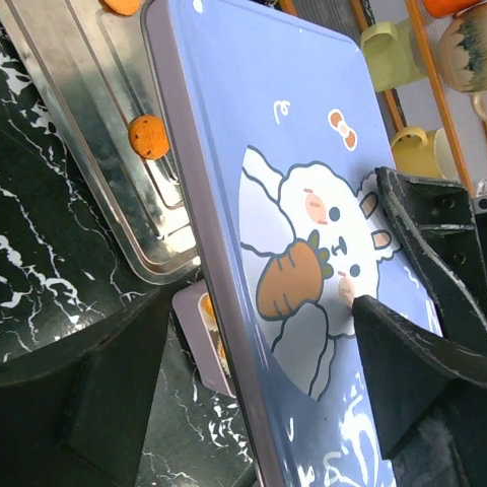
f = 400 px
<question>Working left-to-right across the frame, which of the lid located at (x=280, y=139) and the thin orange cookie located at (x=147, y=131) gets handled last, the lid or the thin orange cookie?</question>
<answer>the lid</answer>
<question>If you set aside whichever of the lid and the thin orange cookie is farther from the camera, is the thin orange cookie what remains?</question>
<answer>no</answer>
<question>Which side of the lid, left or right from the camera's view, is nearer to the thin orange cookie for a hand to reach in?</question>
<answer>left</answer>
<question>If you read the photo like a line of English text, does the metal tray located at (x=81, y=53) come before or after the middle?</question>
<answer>before</answer>
